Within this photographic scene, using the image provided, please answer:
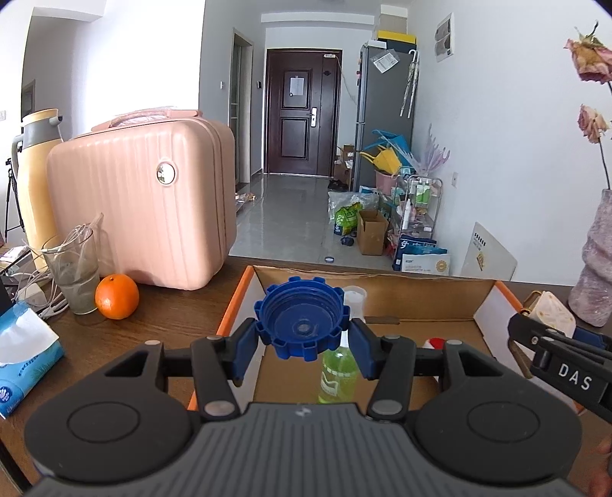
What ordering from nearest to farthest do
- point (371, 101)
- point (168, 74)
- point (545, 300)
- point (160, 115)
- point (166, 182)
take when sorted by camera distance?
point (545, 300)
point (166, 182)
point (160, 115)
point (168, 74)
point (371, 101)

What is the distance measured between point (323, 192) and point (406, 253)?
2.228 m

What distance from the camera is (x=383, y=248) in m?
2.146

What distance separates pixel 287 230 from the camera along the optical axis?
2610mm

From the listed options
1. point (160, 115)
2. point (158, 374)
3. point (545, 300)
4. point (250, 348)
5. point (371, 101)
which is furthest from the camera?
point (371, 101)

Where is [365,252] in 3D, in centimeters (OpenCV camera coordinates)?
(46.6, -1.6, 217.7)

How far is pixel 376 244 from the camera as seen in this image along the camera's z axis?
84.02 inches

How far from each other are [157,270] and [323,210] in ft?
9.233

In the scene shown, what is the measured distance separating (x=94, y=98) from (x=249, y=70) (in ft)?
6.777

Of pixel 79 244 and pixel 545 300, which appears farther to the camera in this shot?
pixel 79 244

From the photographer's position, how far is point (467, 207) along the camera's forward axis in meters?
1.376

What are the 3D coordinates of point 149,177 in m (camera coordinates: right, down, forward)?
(-0.185, -0.093, 0.298)

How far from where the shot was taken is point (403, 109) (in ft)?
8.002

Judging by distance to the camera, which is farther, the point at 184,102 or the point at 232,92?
the point at 232,92

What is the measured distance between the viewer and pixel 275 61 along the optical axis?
374.4 cm

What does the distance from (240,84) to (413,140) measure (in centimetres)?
241.7

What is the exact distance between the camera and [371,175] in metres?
2.720

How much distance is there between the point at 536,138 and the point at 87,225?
1315mm

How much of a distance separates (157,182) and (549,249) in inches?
42.56

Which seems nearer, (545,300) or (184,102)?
(545,300)

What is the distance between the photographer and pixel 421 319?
0.352 m

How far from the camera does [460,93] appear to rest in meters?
1.378

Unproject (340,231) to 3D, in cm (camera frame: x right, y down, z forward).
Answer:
(30.7, -20.3, 245.3)
